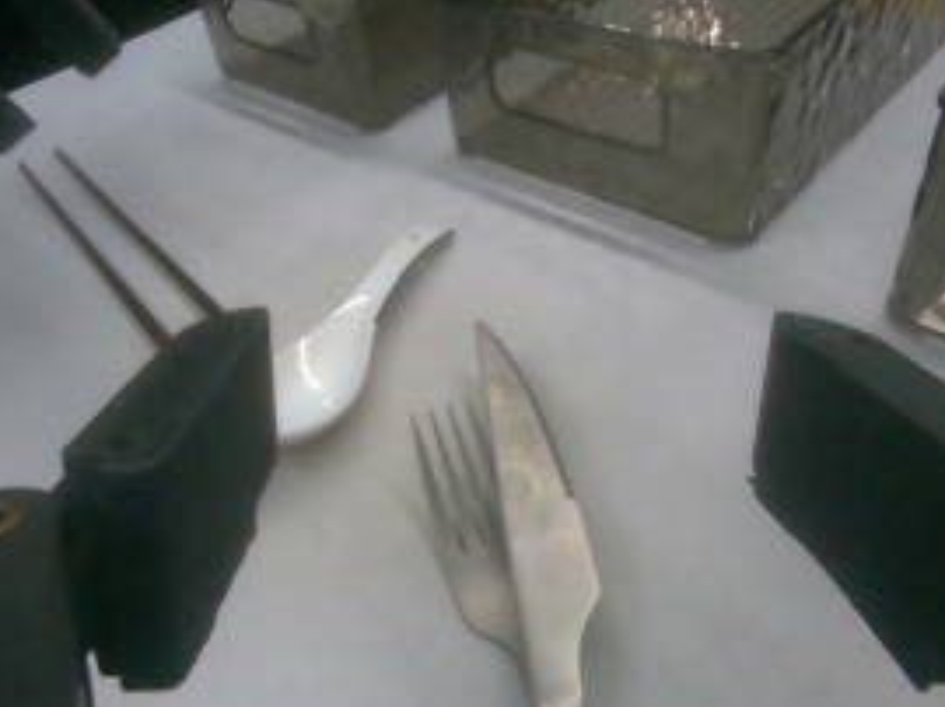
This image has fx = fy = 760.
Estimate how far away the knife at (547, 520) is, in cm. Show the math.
True size ≈ 1.9 cm
Edge pixels: (504, 527), (580, 515)
Apparent size = sqrt((580 - 504)^2 + (527 - 515)^2) = 77 px
Distance from the camera = focal length * true size / apparent size = 760 * 1.9 / 77 = 18.8 cm
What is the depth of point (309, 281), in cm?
30.8
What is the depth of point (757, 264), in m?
0.277
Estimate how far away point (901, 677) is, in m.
0.168
